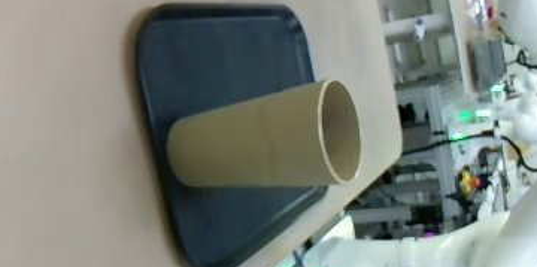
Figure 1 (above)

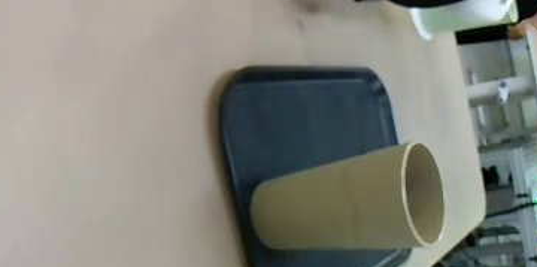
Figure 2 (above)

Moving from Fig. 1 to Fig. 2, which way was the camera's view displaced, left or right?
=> left
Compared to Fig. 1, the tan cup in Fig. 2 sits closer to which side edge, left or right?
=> right
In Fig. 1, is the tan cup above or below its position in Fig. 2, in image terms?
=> above
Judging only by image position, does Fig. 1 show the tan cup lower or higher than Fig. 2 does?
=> higher
